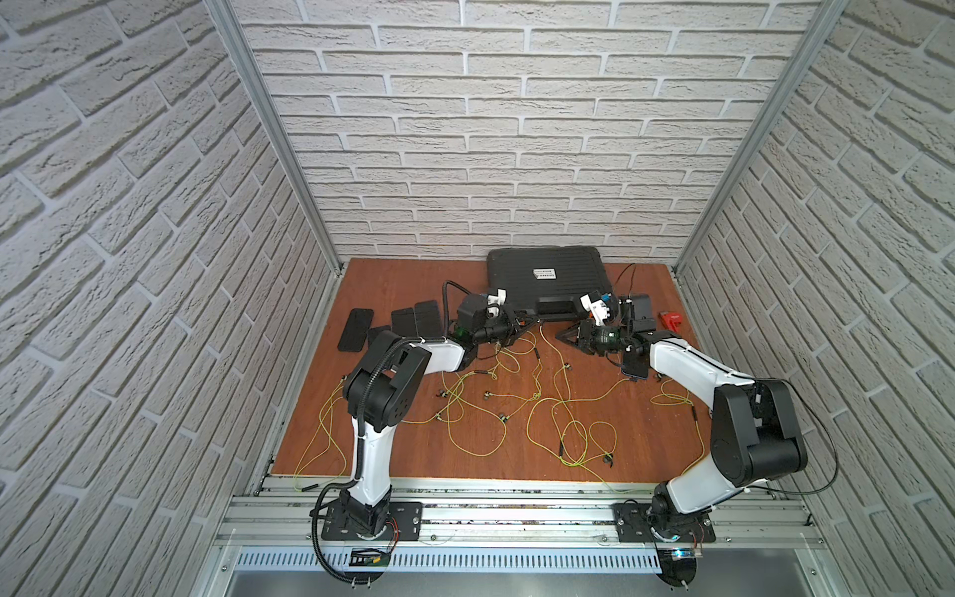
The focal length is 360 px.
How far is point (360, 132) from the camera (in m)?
0.917
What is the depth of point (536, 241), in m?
1.199
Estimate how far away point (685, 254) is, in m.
1.200
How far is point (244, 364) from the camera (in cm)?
80.7
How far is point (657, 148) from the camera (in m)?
0.953
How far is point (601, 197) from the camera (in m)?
1.068
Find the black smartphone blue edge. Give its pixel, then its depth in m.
(637, 359), 0.710 m
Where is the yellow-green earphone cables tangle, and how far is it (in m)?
(531, 380), 0.968 m
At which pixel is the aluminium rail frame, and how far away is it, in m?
(489, 510), 0.787 m
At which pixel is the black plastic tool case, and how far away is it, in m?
(540, 281), 1.105 m
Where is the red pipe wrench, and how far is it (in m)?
(672, 319), 1.090 m
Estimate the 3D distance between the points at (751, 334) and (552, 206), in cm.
63.7
